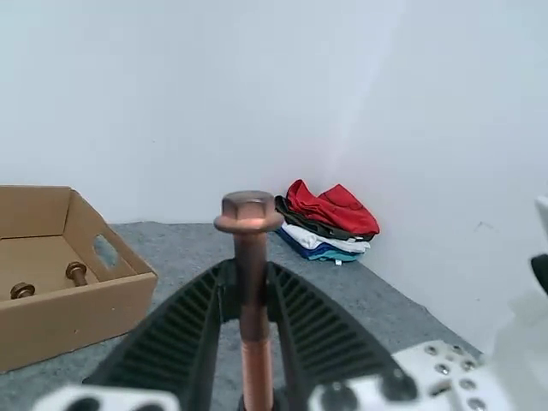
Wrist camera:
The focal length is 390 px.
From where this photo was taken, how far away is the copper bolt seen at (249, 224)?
~11.6 cm

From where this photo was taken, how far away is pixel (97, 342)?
~35.4 cm

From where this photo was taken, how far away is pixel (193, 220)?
~67.5 cm

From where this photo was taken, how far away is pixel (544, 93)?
~59.4 cm

